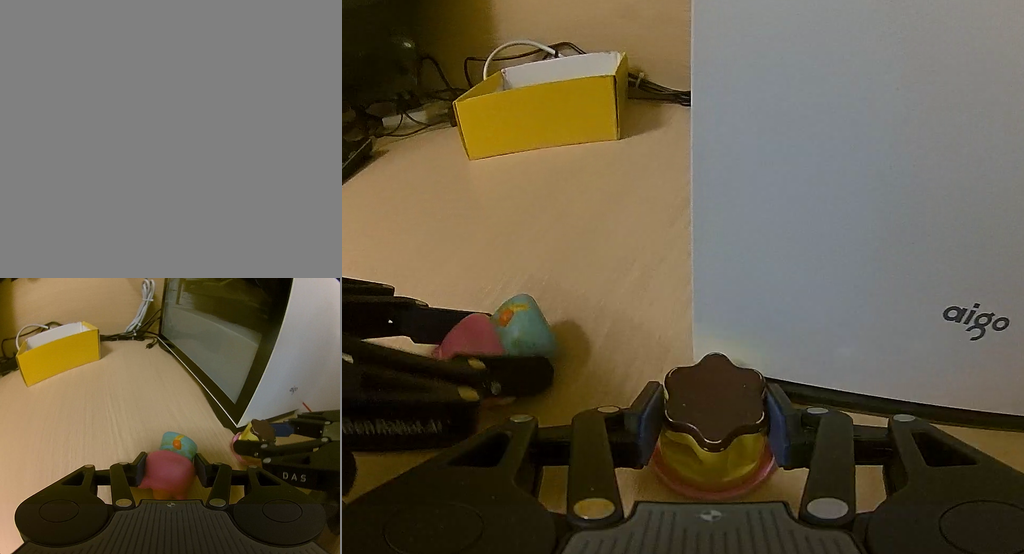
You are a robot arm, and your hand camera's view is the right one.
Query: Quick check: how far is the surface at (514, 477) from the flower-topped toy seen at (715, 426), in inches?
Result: I'd say 2.5 in.
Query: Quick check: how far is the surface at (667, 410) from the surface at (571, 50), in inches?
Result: I'd say 25.1 in.
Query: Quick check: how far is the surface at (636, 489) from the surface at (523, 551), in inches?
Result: I'd say 4.1 in.
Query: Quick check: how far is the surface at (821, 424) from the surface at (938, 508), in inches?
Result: I'd say 1.6 in.
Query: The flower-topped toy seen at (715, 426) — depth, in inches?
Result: Roughly 4.3 in from the viewpoint.
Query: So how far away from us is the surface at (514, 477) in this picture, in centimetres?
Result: I'd say 6.2 cm.
